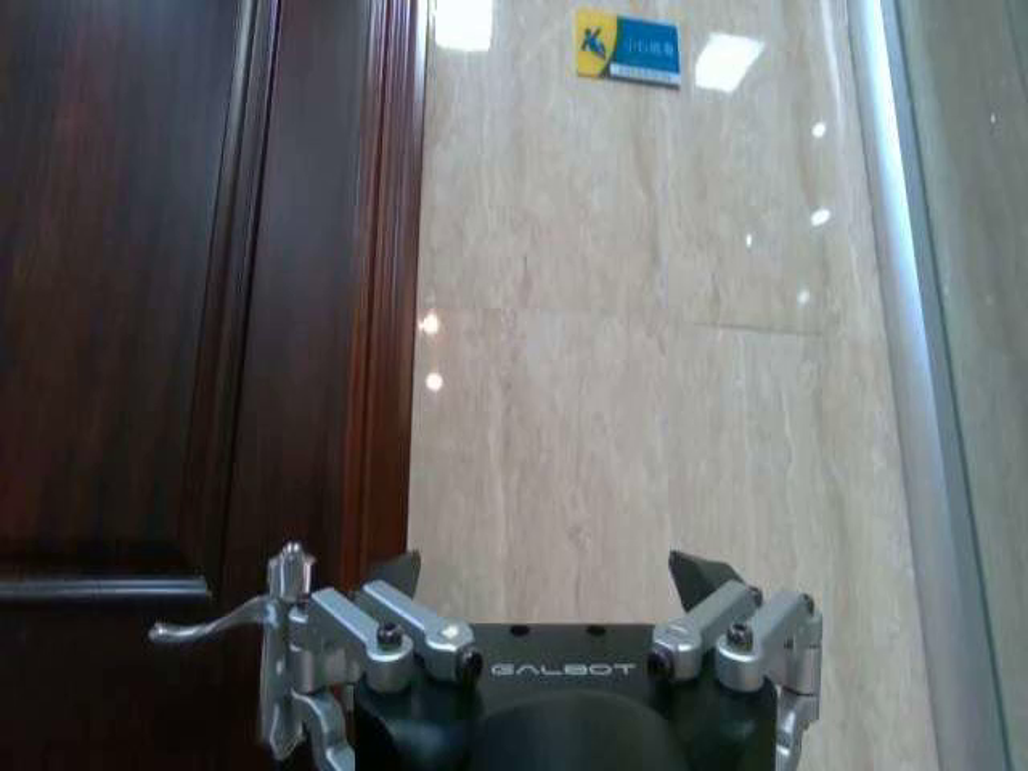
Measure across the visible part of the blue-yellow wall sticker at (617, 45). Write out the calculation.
Physical span ≈ 13.4 cm
Edge pixels: (576, 41), (678, 53)
Span in the image = √((678 − 576)² + (53 − 41)²) = 103 px
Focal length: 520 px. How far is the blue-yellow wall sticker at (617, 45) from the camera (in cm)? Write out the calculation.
Distance from the camera = focal length × physical span ÷ span in the image = 520 × 13.4 ÷ 103 = 67.7 cm
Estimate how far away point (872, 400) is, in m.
0.614
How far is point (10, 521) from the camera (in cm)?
49.0
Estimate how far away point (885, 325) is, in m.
0.635
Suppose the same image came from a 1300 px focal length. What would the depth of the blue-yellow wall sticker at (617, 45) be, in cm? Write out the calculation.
Distance from the camera = focal length × physical span ÷ span in the image = 1300 × 13.4 ÷ 103 = 169.1 cm
